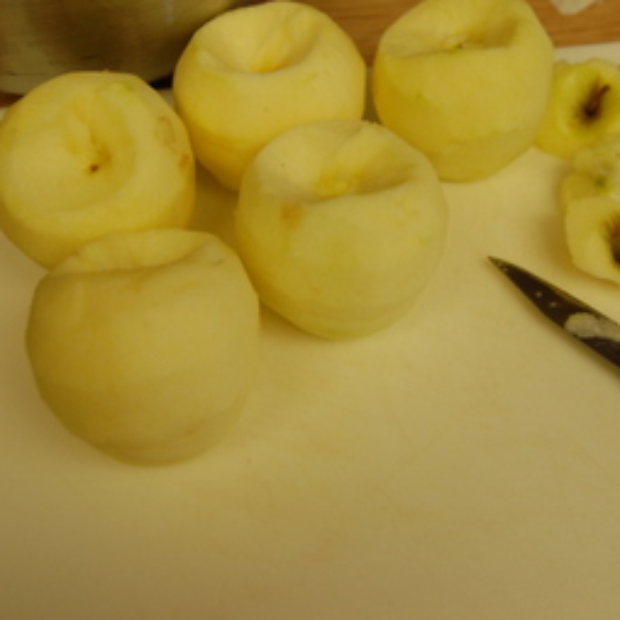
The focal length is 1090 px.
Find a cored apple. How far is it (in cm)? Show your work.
Position in the image: (145, 342)
Edge pixels: (93, 445), (203, 233)
Apparent size = √((203 - 93)² + (445 - 233)²) = 239 px
True size ≈ 6.9 cm
Distance = focal length × true size / apparent size = 1090 × 6.9 / 239 = 31.5 cm
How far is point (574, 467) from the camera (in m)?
0.35
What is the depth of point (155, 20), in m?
0.41
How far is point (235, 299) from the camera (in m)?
0.33
